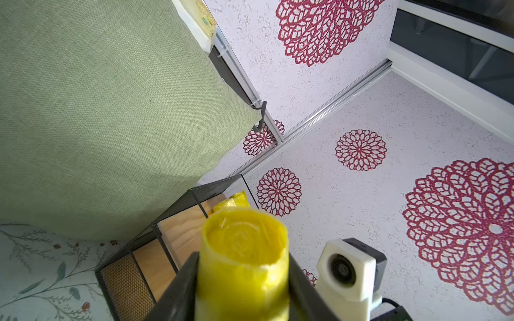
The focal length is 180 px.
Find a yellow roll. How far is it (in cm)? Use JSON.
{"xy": [243, 265], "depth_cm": 6.2}
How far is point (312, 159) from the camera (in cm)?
79.8
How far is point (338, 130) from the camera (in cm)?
78.5
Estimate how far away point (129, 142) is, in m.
0.239
